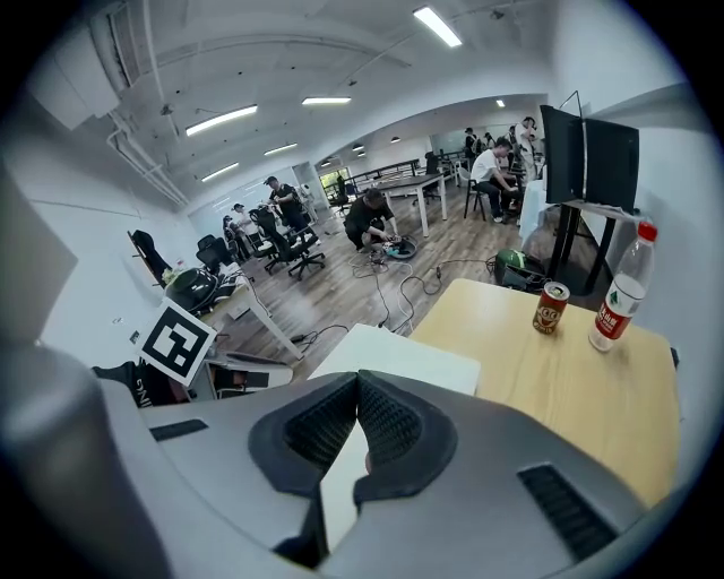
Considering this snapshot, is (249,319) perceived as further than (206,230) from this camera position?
No

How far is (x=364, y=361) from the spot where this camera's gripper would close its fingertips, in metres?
0.188

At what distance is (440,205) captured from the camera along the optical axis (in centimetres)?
313.8

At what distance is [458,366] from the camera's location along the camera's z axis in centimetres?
21.5

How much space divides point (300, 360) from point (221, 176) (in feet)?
18.702

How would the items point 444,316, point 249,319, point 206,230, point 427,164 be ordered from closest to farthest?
point 444,316 < point 249,319 < point 427,164 < point 206,230

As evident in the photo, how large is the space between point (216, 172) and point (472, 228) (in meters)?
6.195

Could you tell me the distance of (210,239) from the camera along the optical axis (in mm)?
2192

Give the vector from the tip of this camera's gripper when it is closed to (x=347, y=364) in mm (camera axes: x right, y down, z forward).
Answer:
(-13, 85, 177)

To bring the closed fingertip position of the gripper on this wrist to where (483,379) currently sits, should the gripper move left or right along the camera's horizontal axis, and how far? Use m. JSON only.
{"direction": "right", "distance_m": 0.217}

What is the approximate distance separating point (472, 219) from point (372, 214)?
1.565m

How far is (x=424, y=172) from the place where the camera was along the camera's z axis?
3.663 meters

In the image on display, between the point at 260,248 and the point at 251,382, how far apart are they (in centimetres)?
334.6

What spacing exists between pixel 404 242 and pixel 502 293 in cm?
180.1

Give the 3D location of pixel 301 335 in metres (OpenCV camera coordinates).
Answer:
(-0.523, 0.449, 1.472)

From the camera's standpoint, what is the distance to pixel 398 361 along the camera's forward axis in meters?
0.257

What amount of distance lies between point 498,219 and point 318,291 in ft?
8.758

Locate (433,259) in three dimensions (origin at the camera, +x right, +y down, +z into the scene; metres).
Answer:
(0.812, -0.287, 1.759)

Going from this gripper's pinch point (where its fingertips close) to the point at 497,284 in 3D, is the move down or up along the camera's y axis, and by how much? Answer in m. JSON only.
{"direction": "up", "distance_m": 0.065}

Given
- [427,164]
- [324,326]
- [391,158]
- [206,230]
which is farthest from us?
[391,158]

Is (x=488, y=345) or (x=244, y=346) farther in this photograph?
(x=244, y=346)

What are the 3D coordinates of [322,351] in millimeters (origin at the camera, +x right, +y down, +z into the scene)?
(-287, 518, 1288)

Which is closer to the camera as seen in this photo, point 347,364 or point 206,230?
point 347,364

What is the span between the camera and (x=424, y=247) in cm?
203.0

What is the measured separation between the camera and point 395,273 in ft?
5.862

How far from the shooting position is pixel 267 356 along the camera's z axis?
4.632 feet

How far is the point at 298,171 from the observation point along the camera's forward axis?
4.679 m
